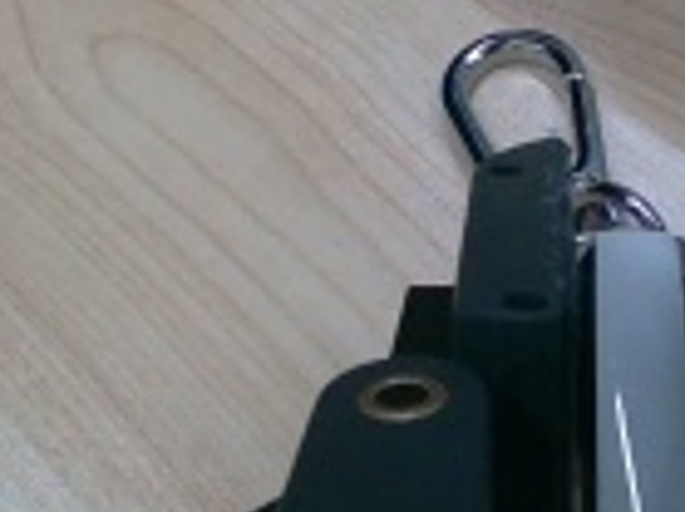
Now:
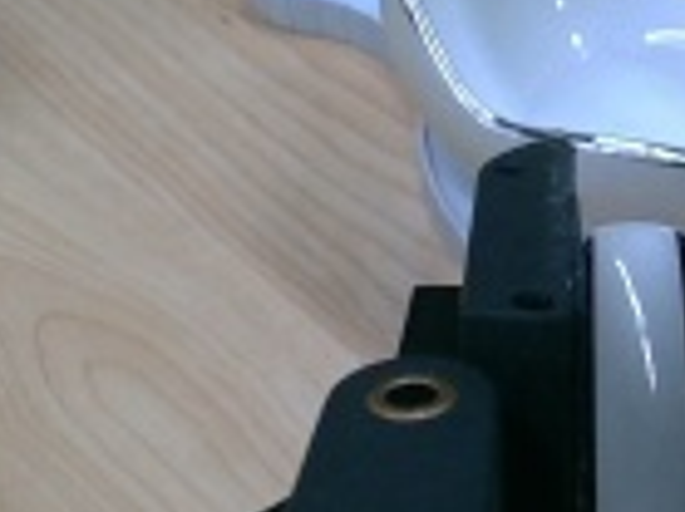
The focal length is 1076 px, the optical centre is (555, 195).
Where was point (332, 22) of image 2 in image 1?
out of view
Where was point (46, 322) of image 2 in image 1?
out of view
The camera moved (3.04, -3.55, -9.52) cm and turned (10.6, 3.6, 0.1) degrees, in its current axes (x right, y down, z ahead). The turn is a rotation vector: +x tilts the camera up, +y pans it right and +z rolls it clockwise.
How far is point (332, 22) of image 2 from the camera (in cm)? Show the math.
In image 1: out of view, so can't triangulate
Depth ≈ 34.3 cm
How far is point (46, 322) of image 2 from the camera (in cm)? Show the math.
In image 1: out of view, so can't triangulate
Depth ≈ 27.4 cm
